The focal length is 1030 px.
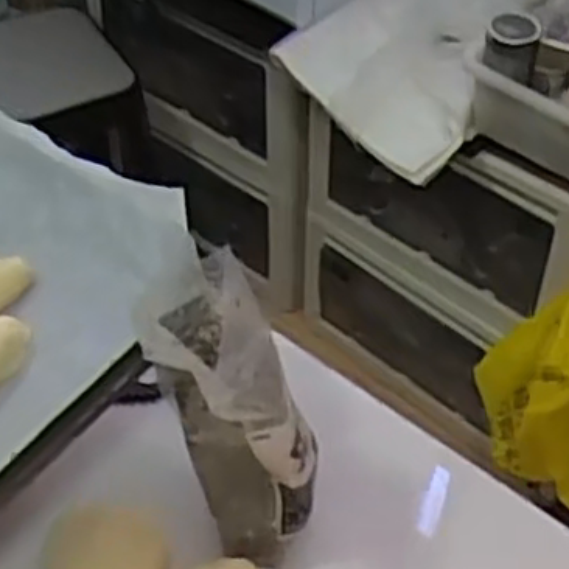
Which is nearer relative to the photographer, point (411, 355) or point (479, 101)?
point (479, 101)

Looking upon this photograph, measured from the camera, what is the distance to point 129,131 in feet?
5.467

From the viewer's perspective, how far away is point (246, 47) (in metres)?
1.513

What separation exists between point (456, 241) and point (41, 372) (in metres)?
0.900

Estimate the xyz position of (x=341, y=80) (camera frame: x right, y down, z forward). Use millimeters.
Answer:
(74, -267, 1329)

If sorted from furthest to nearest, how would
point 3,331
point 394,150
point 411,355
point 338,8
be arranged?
point 411,355, point 338,8, point 394,150, point 3,331

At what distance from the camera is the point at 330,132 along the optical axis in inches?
55.44

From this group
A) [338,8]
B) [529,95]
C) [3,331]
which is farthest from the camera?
[338,8]

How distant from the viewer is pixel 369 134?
51.47 inches

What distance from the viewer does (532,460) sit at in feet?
4.521

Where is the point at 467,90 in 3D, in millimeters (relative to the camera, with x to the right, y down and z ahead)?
(222, -236, 1229)

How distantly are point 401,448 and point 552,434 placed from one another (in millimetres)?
686

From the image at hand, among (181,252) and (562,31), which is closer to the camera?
(181,252)

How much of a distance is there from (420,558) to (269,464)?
0.433 ft

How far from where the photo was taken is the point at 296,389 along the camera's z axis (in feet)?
2.318

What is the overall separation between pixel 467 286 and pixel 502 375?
0.148 metres

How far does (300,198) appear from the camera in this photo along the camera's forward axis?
5.315ft

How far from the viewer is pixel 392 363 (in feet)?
5.472

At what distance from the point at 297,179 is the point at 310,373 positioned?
35.31 inches

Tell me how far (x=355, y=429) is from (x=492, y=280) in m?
0.774

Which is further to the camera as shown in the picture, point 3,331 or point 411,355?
point 411,355

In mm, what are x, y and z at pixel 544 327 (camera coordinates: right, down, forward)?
(337, 56, 1317)

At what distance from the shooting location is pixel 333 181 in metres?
1.529
